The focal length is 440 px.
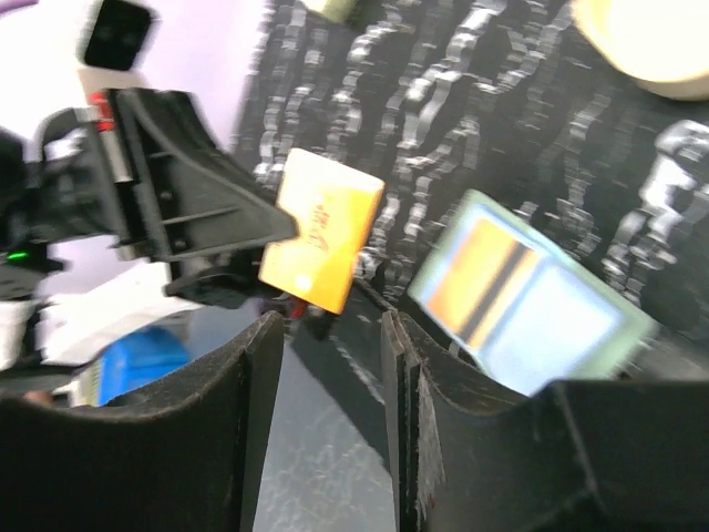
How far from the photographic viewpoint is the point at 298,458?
0.51 metres

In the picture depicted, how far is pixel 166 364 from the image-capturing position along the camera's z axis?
0.77 m

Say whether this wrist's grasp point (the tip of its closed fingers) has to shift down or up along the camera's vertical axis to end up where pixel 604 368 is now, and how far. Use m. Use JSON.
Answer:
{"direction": "down", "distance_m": 0.041}

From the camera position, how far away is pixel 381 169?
422 millimetres

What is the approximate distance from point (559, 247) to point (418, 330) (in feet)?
0.68

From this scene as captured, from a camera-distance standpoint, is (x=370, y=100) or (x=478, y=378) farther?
(x=370, y=100)

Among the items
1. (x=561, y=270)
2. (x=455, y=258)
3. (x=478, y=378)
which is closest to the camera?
(x=478, y=378)

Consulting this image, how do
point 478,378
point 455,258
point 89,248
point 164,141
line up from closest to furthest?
point 478,378
point 164,141
point 455,258
point 89,248

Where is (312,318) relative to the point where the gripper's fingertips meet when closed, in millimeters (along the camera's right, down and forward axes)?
(-40, 38, 346)

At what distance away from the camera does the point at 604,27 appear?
26.0 centimetres

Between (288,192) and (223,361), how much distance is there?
0.540 feet

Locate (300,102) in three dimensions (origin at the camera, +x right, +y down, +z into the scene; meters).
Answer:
(-0.067, -0.207, 0.537)

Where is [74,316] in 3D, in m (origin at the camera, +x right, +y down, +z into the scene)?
(-0.309, 0.051, 0.476)

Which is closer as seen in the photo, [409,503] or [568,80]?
[409,503]

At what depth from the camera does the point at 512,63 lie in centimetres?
32.0

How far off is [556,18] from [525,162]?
0.323 ft

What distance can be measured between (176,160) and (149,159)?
0.01 meters

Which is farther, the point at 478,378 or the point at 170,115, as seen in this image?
the point at 170,115

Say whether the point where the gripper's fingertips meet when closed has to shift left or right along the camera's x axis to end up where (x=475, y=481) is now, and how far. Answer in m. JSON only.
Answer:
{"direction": "right", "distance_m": 0.024}

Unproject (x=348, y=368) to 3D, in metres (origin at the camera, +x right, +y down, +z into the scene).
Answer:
(-0.007, 0.101, 0.447)

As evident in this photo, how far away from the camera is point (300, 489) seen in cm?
50.6

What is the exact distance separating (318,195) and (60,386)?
1.527 ft

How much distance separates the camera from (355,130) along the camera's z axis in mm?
456

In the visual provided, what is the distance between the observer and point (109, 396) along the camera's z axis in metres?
0.80

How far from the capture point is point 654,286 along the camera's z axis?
0.25m

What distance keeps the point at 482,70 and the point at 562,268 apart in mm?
171

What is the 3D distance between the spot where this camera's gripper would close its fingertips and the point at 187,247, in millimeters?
155
